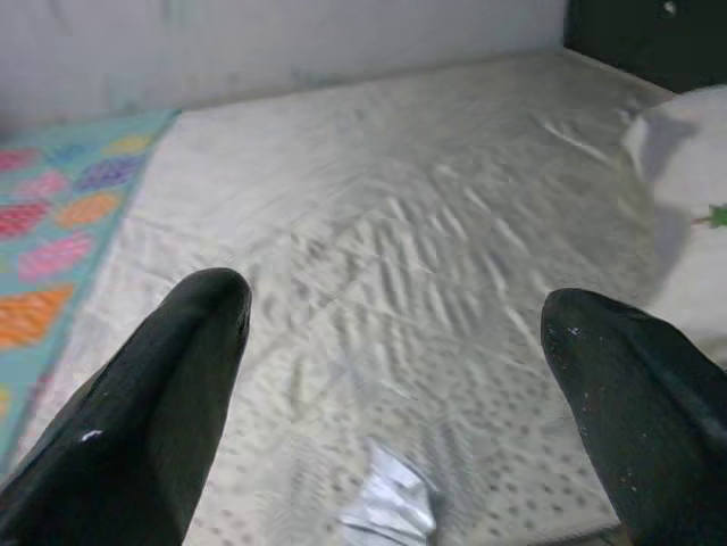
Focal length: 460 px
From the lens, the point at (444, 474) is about 415 millimeters away.
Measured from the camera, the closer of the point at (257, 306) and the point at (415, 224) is the point at (257, 306).
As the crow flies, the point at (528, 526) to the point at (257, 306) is 413 millimeters.
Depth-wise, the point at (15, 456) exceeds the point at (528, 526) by 108 millimeters.
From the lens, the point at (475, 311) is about 574 millimeters away.
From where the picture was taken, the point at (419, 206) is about 783 millimeters away.
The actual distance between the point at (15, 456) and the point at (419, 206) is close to 628 millimeters.
